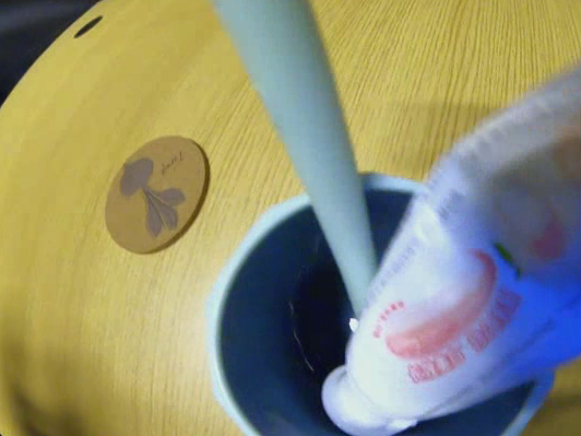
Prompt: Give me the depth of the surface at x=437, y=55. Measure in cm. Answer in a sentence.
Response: From the lens, the surface at x=437, y=55 is about 18.5 cm away.

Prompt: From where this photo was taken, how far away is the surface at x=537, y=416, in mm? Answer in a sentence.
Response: In camera coordinates, the surface at x=537, y=416 has a depth of 103 mm.

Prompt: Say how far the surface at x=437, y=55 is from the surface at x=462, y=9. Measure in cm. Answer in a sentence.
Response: A string stretched from the surface at x=437, y=55 to the surface at x=462, y=9 would measure 7.3 cm.

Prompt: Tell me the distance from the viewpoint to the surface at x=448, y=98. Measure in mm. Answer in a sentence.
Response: The surface at x=448, y=98 sits 171 mm from the camera.

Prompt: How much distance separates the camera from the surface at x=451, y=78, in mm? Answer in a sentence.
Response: The depth of the surface at x=451, y=78 is 175 mm.

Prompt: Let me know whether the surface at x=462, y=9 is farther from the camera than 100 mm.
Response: yes

